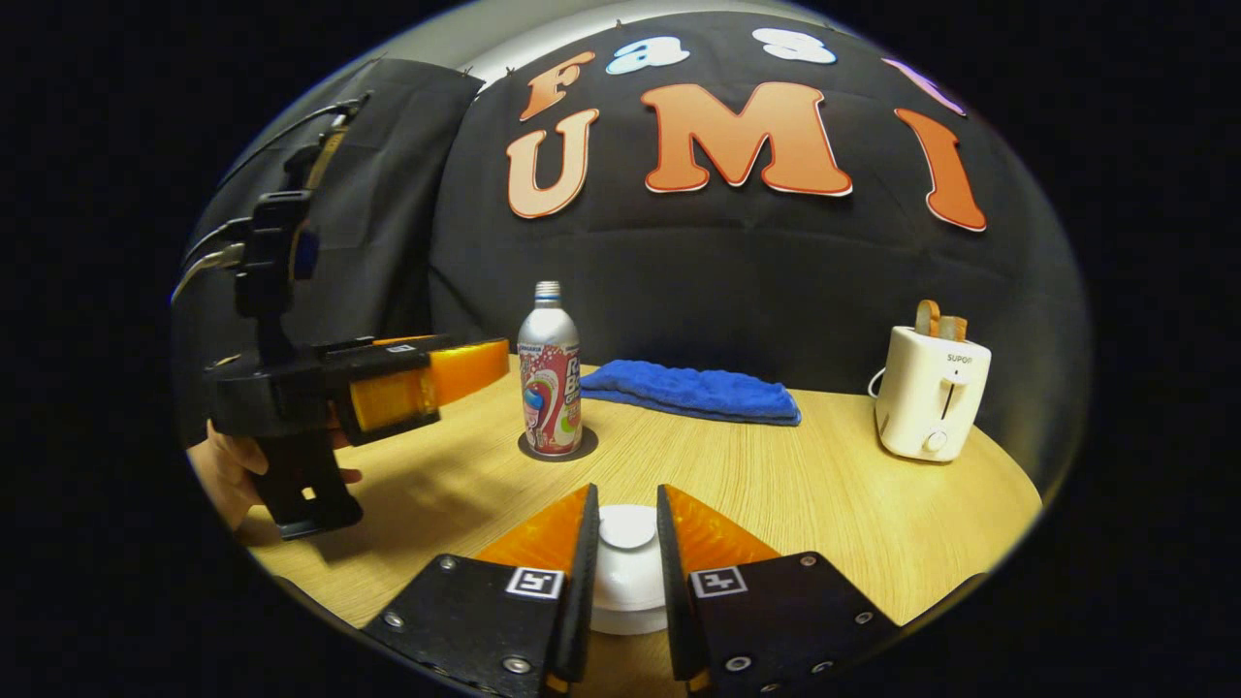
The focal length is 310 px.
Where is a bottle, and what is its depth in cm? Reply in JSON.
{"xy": [549, 331], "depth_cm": 27.7}
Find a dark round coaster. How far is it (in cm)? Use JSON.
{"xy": [588, 444], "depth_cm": 33.6}
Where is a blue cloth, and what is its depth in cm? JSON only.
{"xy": [725, 396], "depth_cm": 42.1}
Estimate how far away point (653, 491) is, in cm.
25.1
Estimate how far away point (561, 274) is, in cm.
64.4
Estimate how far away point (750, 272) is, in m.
0.46
